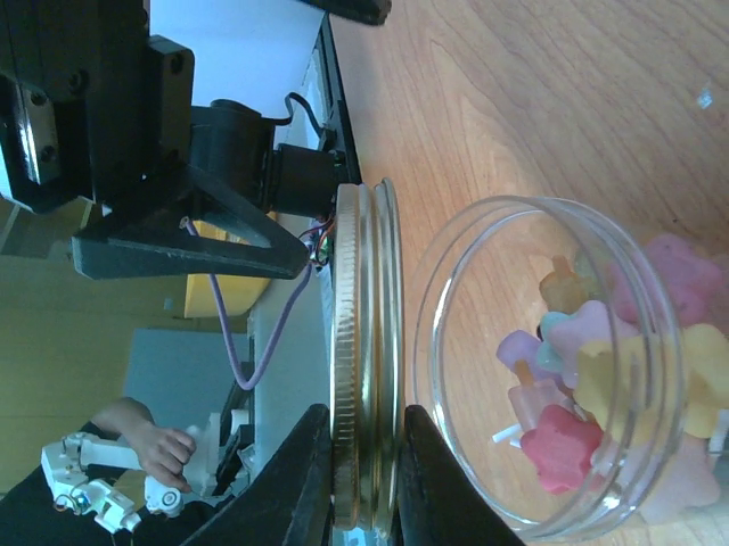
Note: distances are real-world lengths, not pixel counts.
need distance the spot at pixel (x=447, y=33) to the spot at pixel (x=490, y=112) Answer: Approx. 8.3 centimeters
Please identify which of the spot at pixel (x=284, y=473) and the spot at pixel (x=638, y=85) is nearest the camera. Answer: The spot at pixel (x=284, y=473)
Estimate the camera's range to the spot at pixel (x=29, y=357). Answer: Approx. 272.8 centimeters
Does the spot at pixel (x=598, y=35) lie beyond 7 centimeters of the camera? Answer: Yes
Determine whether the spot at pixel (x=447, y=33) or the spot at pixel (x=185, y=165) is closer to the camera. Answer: The spot at pixel (x=185, y=165)
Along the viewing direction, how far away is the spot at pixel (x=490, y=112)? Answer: Approx. 22.1 centimeters
